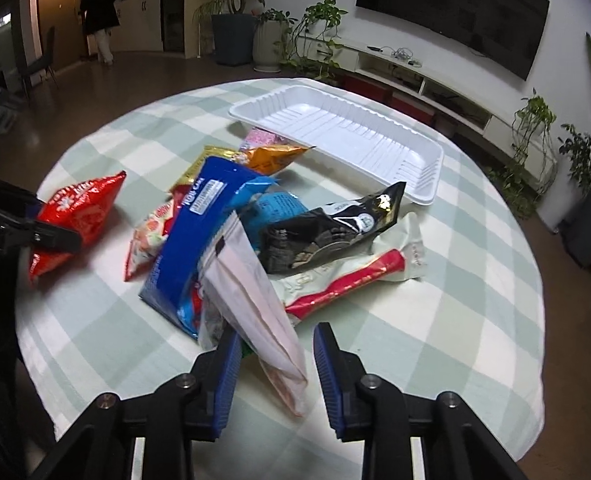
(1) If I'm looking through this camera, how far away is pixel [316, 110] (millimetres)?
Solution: about 428 millimetres
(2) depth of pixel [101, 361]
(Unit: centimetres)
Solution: about 13.3 centimetres
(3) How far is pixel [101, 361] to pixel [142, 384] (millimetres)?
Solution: about 36 millimetres
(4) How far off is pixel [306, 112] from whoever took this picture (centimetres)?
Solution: about 41.4 centimetres
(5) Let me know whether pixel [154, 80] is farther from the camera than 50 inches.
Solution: yes
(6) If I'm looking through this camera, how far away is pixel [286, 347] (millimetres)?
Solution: about 112 millimetres
